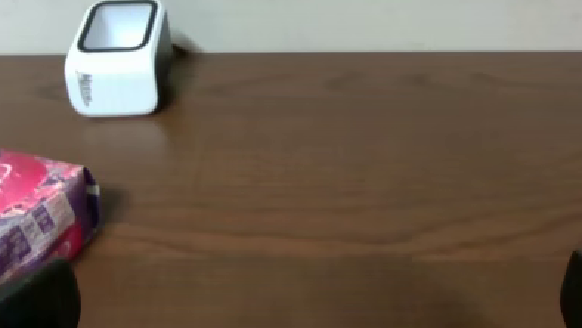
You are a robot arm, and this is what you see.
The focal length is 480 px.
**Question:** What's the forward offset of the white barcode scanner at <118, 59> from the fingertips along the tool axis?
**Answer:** 367 millimeters.

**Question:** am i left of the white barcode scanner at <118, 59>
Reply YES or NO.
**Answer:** NO.

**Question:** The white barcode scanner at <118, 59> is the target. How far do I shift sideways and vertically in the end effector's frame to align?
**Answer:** Left: 188 millimeters, down: 61 millimeters.

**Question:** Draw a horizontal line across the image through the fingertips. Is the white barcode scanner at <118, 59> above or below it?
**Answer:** Above.

